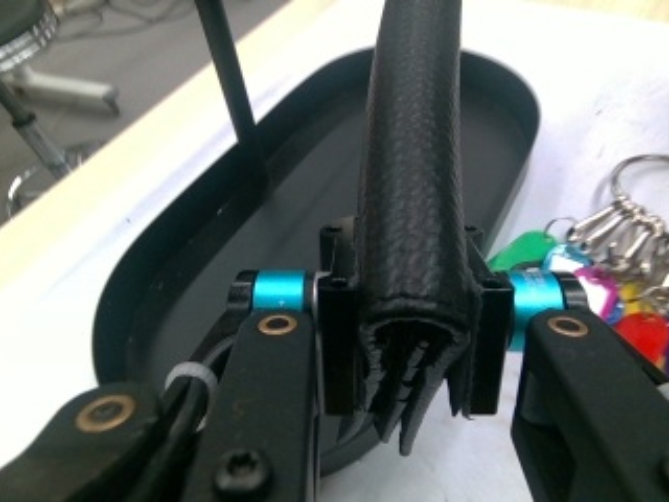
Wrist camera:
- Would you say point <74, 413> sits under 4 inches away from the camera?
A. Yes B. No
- A.
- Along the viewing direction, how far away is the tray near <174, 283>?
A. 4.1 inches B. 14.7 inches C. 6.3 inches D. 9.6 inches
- D.
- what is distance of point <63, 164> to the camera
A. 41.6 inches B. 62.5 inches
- A.
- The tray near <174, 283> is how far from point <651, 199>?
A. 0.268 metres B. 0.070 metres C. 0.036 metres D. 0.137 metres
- A.
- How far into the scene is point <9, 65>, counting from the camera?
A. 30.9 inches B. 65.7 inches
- A.
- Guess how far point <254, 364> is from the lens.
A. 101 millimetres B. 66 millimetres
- B.
